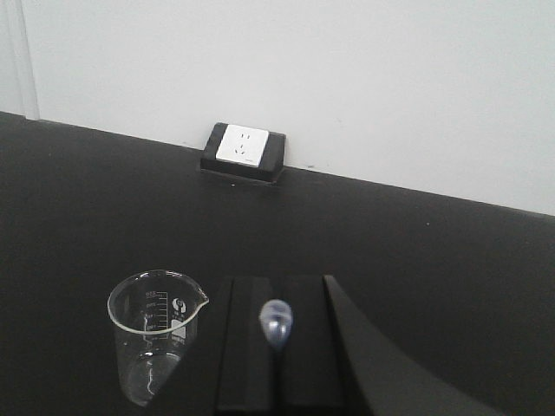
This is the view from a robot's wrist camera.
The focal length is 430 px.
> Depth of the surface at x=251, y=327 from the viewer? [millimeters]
Approximately 93 mm.
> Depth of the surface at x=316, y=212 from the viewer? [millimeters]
Approximately 720 mm.
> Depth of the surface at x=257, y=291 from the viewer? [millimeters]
Approximately 106 mm.
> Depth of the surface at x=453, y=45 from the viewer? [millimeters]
Approximately 721 mm.
